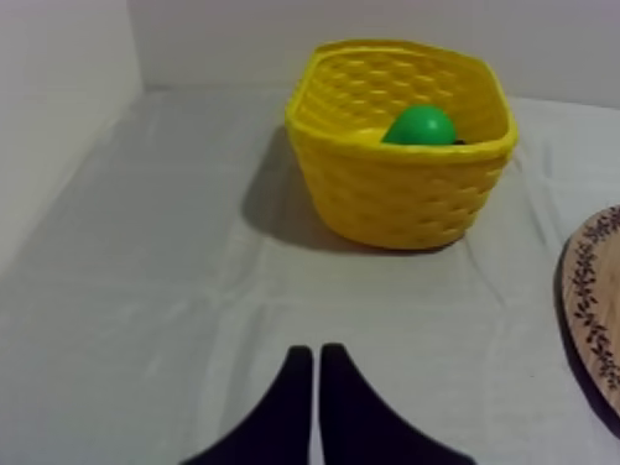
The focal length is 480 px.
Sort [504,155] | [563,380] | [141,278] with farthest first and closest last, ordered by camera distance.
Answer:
[141,278]
[504,155]
[563,380]

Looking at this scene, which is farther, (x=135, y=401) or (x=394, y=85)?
(x=394, y=85)

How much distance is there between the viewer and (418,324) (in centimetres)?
34.6

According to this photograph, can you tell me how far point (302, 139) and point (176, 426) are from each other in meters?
0.221

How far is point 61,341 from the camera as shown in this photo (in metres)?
0.342

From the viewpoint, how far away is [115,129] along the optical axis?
0.617 m

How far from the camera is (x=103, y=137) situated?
596mm

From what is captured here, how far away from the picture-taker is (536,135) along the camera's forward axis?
1.826ft

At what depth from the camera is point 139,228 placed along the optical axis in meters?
0.450

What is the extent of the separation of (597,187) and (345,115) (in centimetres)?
30.2

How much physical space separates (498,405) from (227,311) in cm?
21.3

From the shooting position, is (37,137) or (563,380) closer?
(563,380)

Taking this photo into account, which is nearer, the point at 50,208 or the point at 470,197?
the point at 470,197

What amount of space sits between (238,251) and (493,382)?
239mm

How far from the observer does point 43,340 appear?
0.343 meters

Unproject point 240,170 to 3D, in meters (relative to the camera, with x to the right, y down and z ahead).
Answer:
(-0.076, -0.068, 0.519)

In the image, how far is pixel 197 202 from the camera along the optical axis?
478 millimetres

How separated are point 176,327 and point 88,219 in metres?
0.190

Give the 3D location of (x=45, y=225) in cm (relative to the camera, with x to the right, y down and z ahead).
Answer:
(-28.4, -0.8, 45.8)

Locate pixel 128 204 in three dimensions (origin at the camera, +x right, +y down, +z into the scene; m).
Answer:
(-0.192, -0.030, 0.480)

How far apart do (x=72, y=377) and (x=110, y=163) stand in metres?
0.307

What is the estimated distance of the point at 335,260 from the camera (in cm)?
40.4

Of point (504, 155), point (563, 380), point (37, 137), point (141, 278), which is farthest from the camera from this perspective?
point (37, 137)
